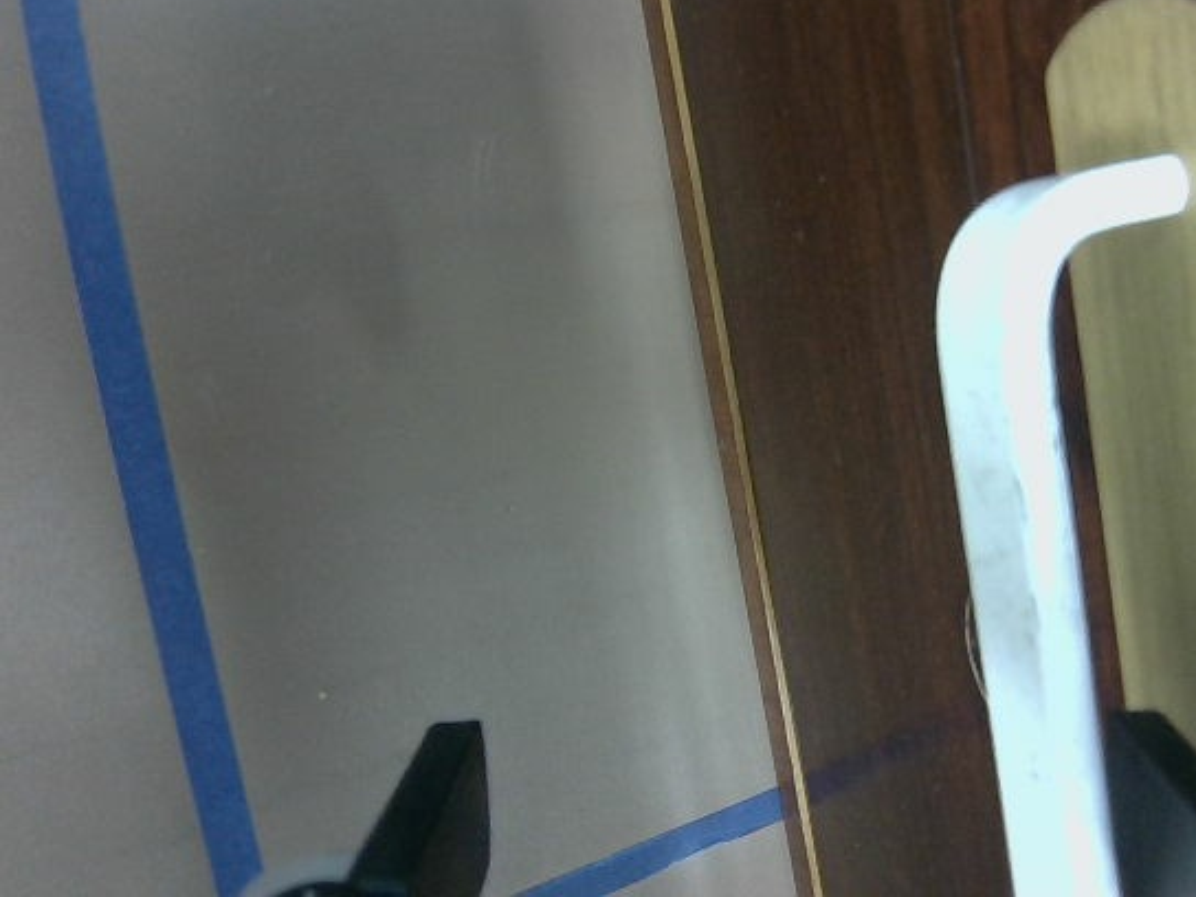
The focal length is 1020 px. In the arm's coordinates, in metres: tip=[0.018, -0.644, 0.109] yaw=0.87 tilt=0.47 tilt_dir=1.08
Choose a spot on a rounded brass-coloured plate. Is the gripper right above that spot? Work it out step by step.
Rounded brass-coloured plate: at (1188, 394)
Going straight down, the gripper lands at: (567, 594)
Offset right in the image ≈ 0.033 m
Offset up in the image ≈ 0.054 m
Image right, in the arm's axes = (cos(yaw), sin(yaw)) = (cos(0.87), sin(0.87)) = (0.645, 0.764)
Image up, in the arm's axes = (-sin(yaw), cos(yaw)) = (-0.764, 0.645)
Move = offset right · image right + offset up · image up = 0.033 · (0.645, 0.764) + 0.054 · (-0.764, 0.645) = (-0.020, 0.060) m
Goal = tip + move = (0.018, -0.644) + (-0.020, 0.060) = (-0.002, -0.584) m
Distance to move = √((-0.020)² + 0.060²) = 0.063 m
Lined up (within 0.02 m)? 0.063 ≥ 0.02, so no
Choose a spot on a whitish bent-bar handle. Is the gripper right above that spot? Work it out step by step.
Whitish bent-bar handle: at (1016, 504)
Going straight down, the gripper lands at: (567, 594)
Offset right in the image ≈ 0.006 m
Offset up in the image ≈ 0.042 m
Image right, in the arm's axes = (cos(yaw), sin(yaw)) = (cos(0.87), sin(0.87)) = (0.645, 0.764)
Image up, in the arm's axes = (-sin(yaw), cos(yaw)) = (-0.764, 0.645)
Move = offset right · image right + offset up · image up = 0.006 · (0.645, 0.764) + 0.042 · (-0.764, 0.645) = (-0.028, 0.032) m
Goal = tip + move = (0.018, -0.644) + (-0.028, 0.032) = (-0.010, -0.612) m
Distance to move = √((-0.028)² + 0.032²) = 0.043 m
Lined up (within 0.02 m)? 0.043 ≥ 0.02, so no
